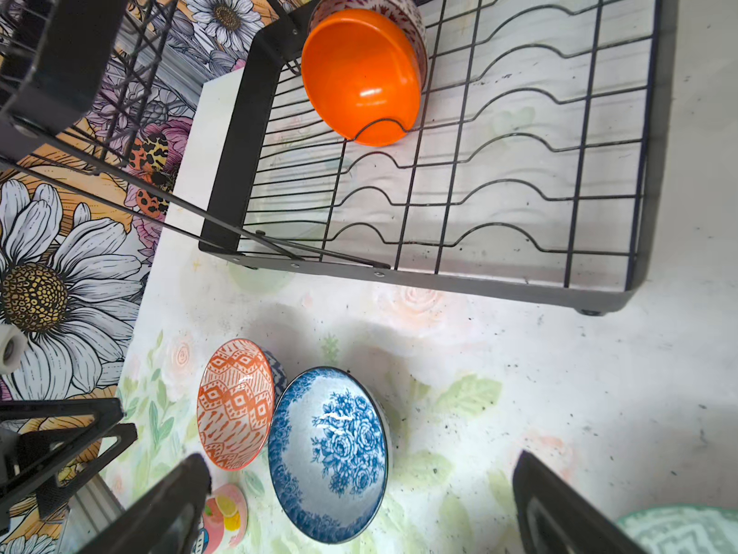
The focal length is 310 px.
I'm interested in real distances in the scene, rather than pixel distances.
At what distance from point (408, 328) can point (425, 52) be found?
21.7 centimetres

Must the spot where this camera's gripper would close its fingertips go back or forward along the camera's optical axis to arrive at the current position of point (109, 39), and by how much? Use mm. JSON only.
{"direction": "forward", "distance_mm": 31}

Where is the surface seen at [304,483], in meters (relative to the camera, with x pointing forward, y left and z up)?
(0.257, 0.056, -0.166)

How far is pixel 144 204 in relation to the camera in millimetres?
605

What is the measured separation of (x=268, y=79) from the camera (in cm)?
43.4

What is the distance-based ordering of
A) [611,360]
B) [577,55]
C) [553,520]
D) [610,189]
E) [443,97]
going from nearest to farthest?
[553,520] → [611,360] → [610,189] → [577,55] → [443,97]

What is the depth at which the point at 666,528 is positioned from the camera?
0.163m

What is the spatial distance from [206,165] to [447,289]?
496mm

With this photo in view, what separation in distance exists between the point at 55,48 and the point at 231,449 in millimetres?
315

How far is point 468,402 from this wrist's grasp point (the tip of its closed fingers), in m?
0.178

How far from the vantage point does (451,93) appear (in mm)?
289

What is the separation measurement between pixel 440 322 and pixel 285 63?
406 mm

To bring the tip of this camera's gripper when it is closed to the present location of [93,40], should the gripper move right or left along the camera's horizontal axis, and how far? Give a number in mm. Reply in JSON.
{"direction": "left", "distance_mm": 100}

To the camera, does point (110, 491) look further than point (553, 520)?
Yes

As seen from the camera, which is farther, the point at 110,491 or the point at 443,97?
the point at 110,491

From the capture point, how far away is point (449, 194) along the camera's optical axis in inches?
10.45

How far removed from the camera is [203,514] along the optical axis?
0.265 feet

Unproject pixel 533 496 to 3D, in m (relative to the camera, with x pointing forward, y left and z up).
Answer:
(0.075, -0.041, -0.051)

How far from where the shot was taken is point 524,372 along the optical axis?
0.754ft

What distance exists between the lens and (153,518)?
2.46 inches

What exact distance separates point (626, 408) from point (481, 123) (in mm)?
219

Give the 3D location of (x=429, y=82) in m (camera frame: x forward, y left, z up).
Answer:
(0.299, -0.055, 0.168)

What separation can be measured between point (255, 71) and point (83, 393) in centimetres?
60.4

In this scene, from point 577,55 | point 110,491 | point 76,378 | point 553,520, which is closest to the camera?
point 553,520

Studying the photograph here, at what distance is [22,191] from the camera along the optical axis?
0.467 m

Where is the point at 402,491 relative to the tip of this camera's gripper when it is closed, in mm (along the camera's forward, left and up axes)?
(161, -32, -113)
